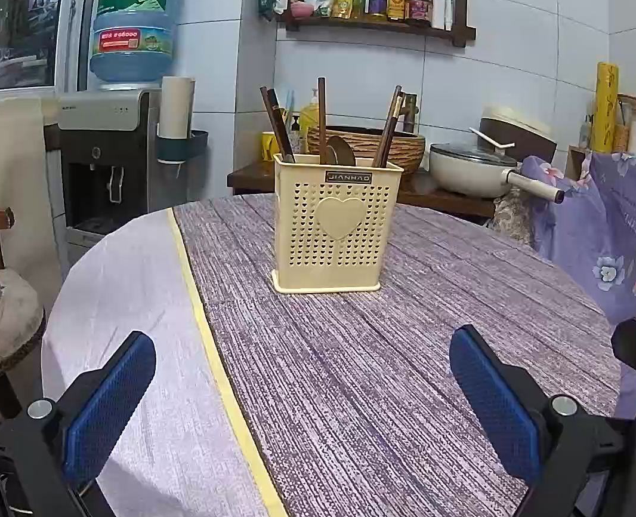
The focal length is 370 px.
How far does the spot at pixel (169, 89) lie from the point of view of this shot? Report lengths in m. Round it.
0.81 meters
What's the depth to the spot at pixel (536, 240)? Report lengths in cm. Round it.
90 centimeters
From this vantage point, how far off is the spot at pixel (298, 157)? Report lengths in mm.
427 millimeters
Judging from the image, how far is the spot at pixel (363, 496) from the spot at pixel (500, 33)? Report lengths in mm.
1556 millimeters
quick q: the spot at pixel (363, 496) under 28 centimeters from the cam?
yes
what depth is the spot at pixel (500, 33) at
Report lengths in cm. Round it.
112 centimeters
